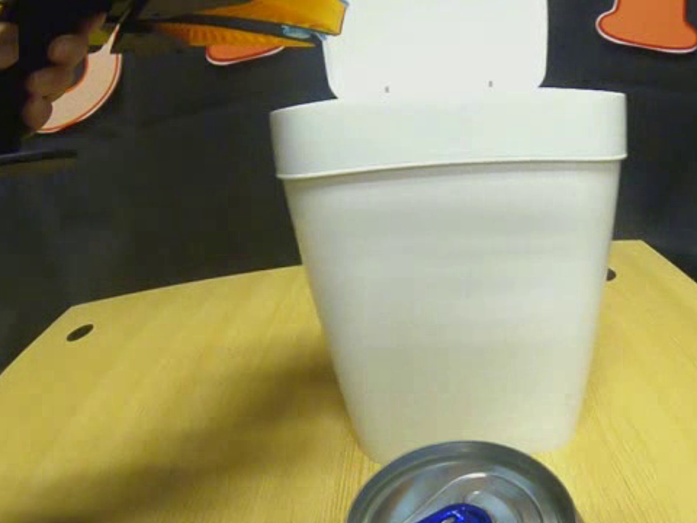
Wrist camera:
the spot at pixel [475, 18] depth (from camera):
13.9 inches
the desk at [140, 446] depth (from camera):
12.2 inches
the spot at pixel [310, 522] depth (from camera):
8.6 inches
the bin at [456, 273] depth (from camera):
8.0 inches
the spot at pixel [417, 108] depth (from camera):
6.9 inches
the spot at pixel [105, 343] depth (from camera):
20.8 inches
